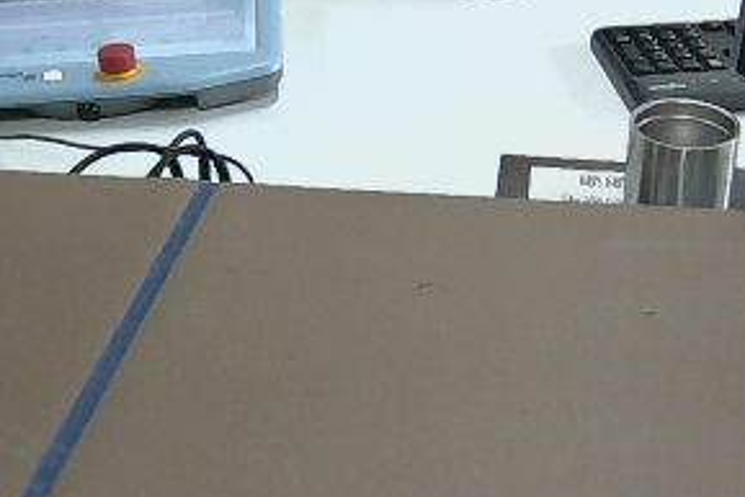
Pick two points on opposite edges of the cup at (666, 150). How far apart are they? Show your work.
Real size ≈ 5.4 cm
Opposite edges: (627, 147), (732, 157)
Apparent size = √((732 − 627)² + (157 − 147)²) = 105 px
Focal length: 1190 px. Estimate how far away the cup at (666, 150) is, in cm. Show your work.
Distance from the camera = focal length × real size ÷ apparent size = 1190 × 5.4 ÷ 105 = 61.2 cm
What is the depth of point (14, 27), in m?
1.003
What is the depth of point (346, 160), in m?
0.847
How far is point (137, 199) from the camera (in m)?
0.614
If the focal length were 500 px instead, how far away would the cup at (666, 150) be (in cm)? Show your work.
Distance from the camera = focal length × real size ÷ apparent size = 500 × 5.4 ÷ 105 = 25.7 cm
